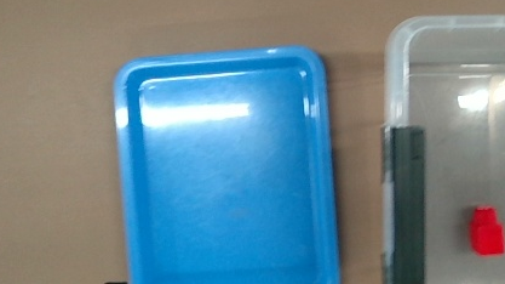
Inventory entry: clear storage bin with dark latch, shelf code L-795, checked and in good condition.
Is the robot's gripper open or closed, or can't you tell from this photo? Can't tell from this photo
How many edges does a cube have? A cube has 12 edges.
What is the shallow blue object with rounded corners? It is an empty blue plastic tray.
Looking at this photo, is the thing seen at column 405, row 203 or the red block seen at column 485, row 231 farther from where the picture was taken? the red block
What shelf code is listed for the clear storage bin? The shelf code listed is L-795.
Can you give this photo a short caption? Blue tray beside a clear bin
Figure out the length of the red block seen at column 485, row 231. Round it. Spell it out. six centimetres
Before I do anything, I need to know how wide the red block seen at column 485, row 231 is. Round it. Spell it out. four centimetres
